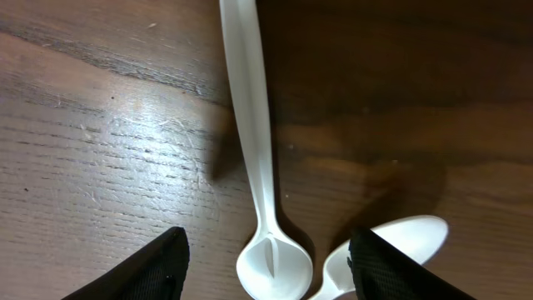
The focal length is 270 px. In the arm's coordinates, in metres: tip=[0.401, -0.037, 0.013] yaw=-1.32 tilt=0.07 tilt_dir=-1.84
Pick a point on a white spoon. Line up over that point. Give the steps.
White spoon: at (275, 265)
Going straight down, the gripper lands at: (260, 204)
Gap right in the picture ~ 0.007 m
Gap up in the picture ~ -0.036 m
Picture right, in the arm's axes = (cos(yaw), sin(yaw)) = (cos(-1.32), sin(-1.32)) = (0.248, -0.969)
Picture up, in the arm's axes = (-sin(yaw), cos(yaw)) = (0.969, 0.248)
Move = gap right * picture right + gap up * picture up = 0.007 * (0.248, -0.969) + (-0.036) * (0.969, 0.248) = (-0.033, -0.016) m
Goal = tip + move = (0.401, -0.037) + (-0.033, -0.016) = (0.368, -0.053) m
Distance to move = sqrt((-0.033)**2 + (-0.016)**2) = 0.037 m
Lined up already (within 0.02 m)? 0.037 >= 0.02, so no
